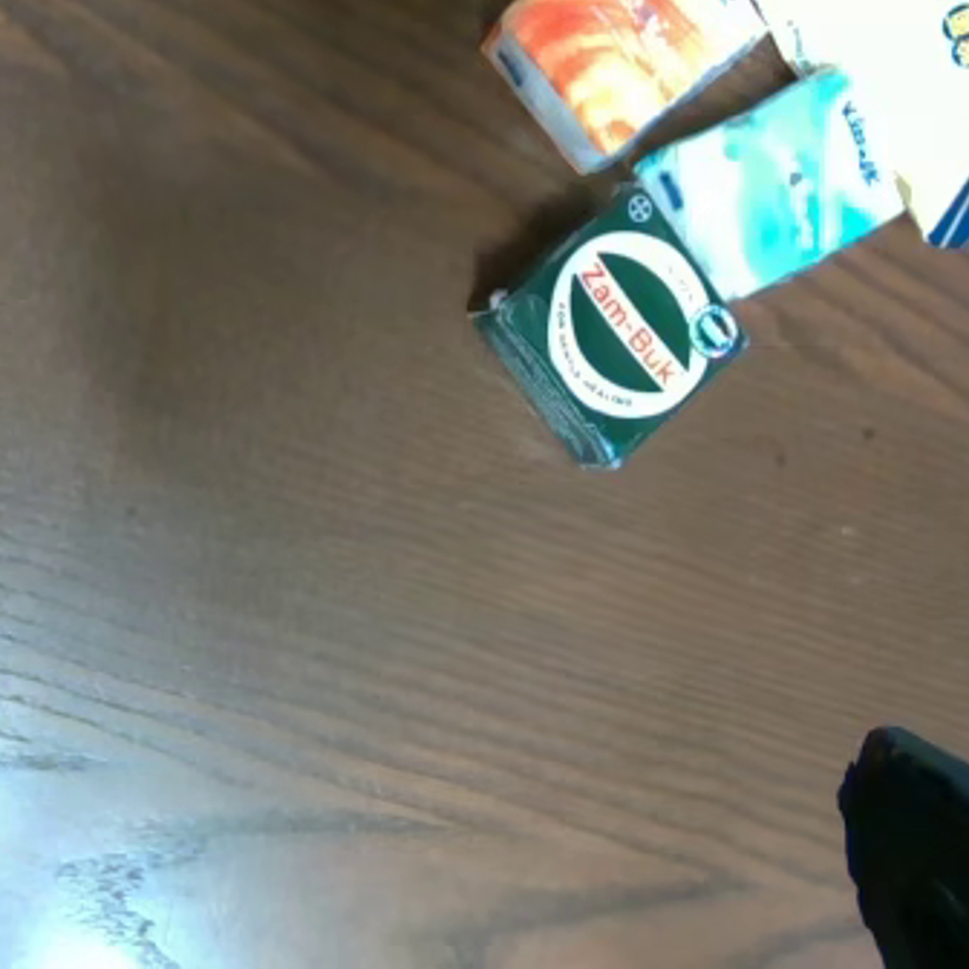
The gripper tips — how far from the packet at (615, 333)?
0.206 m
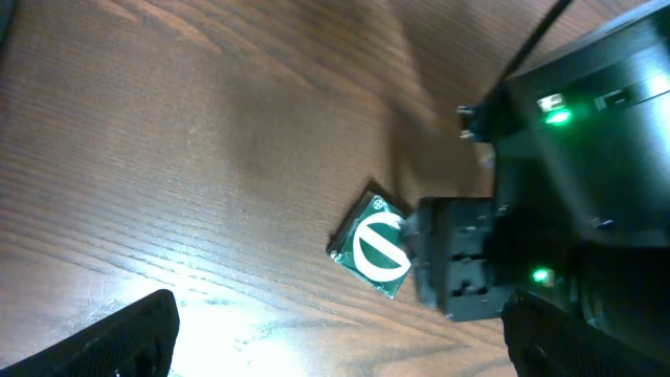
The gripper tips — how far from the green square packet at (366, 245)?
0.176 m
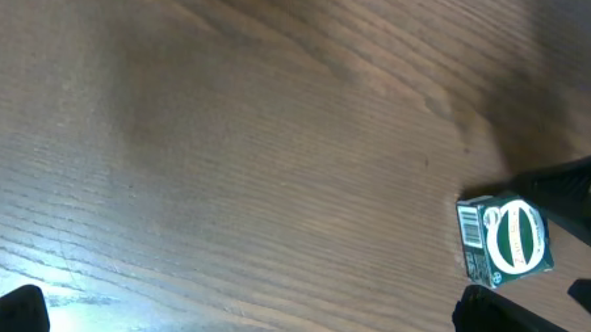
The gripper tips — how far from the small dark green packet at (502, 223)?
0.290 m
